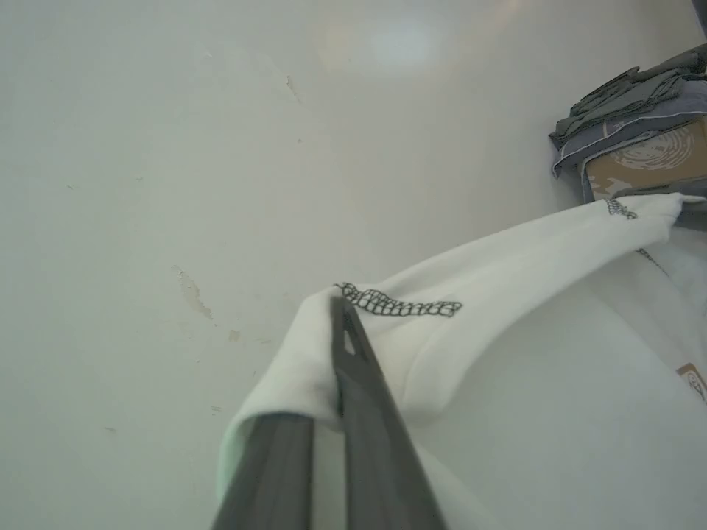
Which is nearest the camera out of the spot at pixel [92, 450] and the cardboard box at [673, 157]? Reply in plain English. Going with the spot at pixel [92, 450].
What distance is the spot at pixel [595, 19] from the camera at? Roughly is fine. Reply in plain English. It's 1139 mm away.
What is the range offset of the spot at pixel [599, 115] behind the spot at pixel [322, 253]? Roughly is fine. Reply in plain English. Looks like 240 mm.
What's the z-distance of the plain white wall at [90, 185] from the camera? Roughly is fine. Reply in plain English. It's 440 mm away.
